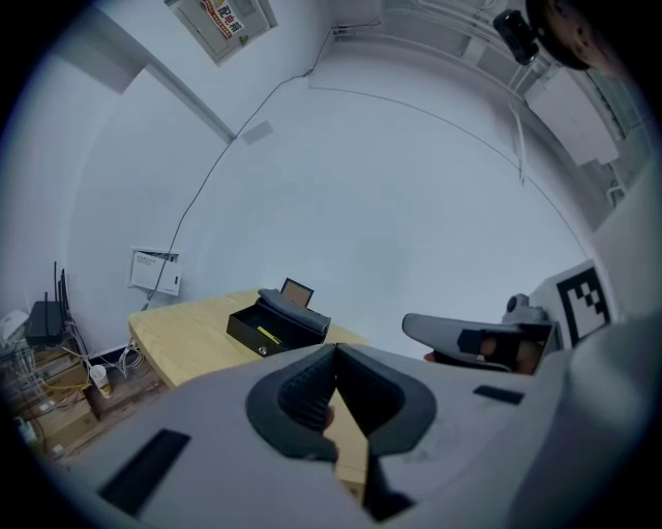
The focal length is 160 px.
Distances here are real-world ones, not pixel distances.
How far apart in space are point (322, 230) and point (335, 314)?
40.9 centimetres

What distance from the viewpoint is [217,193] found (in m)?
0.809

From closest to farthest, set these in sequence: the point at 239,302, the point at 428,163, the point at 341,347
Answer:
the point at 341,347 < the point at 239,302 < the point at 428,163

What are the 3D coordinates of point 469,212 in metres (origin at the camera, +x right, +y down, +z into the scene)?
(0.723, -0.273, 0.645)

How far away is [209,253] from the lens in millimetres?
811

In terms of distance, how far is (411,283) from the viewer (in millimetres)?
685

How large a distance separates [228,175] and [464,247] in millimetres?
1425

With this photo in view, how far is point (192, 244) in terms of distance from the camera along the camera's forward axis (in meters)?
0.811

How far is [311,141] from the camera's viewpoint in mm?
755

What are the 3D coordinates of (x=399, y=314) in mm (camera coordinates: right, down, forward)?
(322, 242, 688)

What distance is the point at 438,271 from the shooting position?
0.668 m

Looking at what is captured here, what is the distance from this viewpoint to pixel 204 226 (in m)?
0.815

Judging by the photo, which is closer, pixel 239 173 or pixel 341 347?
pixel 341 347

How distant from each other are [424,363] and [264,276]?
2.648 ft

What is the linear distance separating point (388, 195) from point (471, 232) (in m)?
0.481

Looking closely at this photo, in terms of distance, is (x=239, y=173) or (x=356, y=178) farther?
(x=239, y=173)

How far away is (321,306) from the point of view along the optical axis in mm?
736

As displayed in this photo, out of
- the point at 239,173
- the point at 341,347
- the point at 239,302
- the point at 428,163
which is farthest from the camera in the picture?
the point at 239,173

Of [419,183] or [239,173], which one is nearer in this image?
[419,183]

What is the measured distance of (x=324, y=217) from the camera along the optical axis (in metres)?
0.739

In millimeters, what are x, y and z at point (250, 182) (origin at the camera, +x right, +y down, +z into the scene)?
(-471, -475, 788)

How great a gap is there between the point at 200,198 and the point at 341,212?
2.817 feet

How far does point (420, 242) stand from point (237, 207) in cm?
99.9
